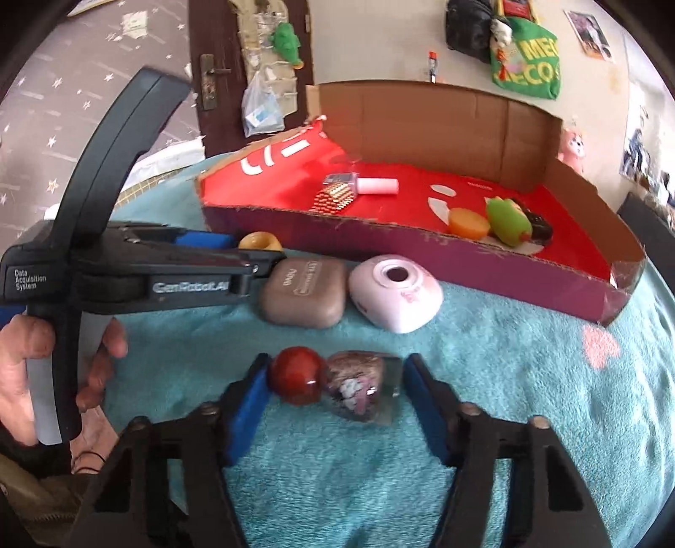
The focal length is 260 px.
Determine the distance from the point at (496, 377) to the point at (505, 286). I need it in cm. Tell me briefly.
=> Best guess: 6.3 centimetres.
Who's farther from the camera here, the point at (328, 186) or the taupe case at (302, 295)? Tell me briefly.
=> Probably the point at (328, 186).
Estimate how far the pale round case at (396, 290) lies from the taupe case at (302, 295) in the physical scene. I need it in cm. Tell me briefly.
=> I'd say 5.0 centimetres.
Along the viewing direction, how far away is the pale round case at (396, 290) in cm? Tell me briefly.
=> Somewhere near 12.8 centimetres.
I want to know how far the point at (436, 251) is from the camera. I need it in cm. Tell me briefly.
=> 14.2 centimetres.
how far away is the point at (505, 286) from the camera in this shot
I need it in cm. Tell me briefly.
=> About 14.2 centimetres.
